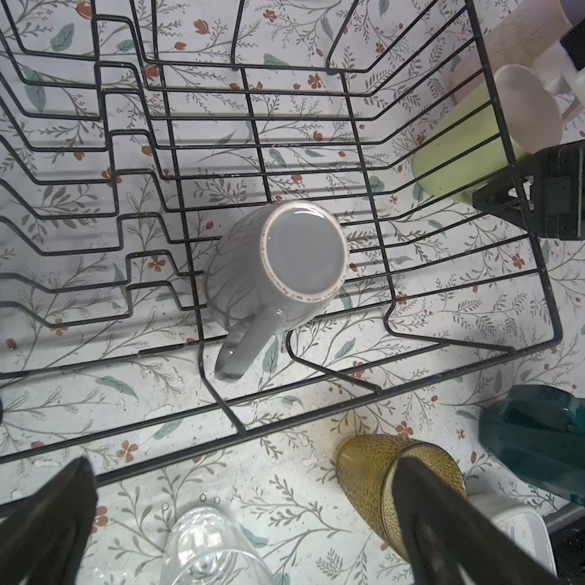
the grey mug at pixel (274, 273) gripper-relative location: Right 1.0 cm, up 2.0 cm, forward 8.9 cm.
